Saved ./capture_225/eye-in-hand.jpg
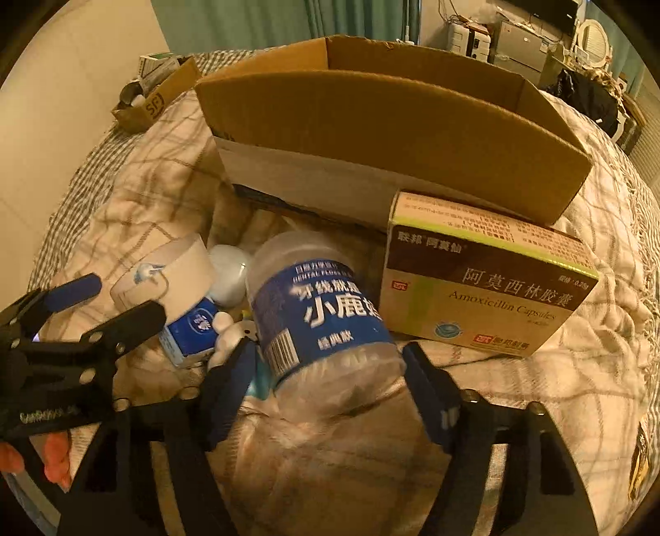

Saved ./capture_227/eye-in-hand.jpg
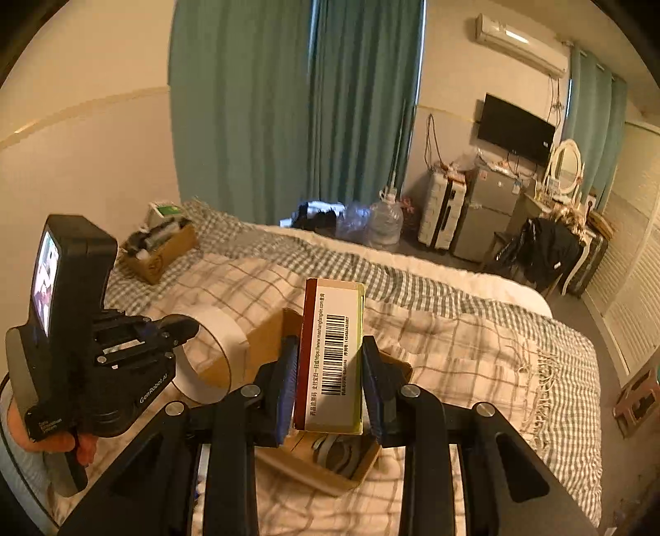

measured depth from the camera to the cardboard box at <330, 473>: 18.4 centimeters.
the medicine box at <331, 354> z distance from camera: 11.1 centimeters.
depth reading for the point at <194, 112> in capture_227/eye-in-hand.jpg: 81.3 centimeters.
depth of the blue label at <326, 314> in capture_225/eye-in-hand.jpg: 9.6 centimeters.
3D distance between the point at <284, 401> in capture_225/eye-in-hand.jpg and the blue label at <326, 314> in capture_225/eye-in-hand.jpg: 4.0 centimeters.
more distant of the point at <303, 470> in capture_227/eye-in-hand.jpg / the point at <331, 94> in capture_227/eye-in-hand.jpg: The point at <331, 94> in capture_227/eye-in-hand.jpg.
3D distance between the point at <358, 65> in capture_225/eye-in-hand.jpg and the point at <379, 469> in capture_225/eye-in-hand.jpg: 32.9 centimeters.
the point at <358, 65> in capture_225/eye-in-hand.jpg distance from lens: 20.3 centimeters.
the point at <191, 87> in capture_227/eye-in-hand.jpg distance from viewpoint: 72.2 centimeters.
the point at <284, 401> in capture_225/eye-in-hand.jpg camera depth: 9.2 centimeters.
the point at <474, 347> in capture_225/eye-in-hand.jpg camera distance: 12.3 centimeters.
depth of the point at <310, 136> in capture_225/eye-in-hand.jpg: 11.6 centimeters.
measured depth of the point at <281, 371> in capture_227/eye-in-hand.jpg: 8.9 centimeters.
